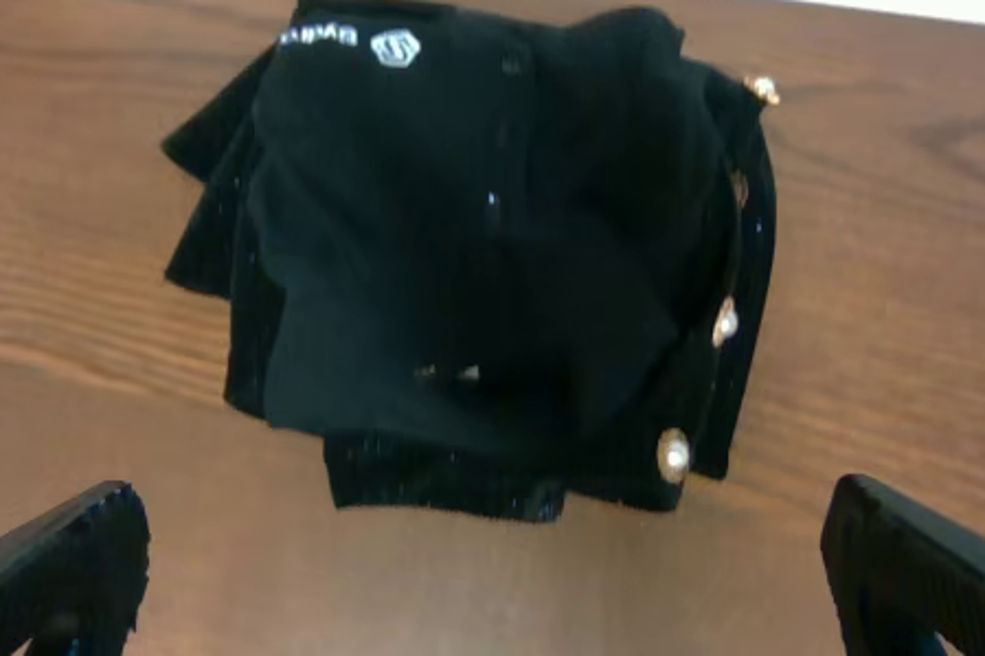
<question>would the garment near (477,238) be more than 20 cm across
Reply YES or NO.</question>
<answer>YES.</answer>
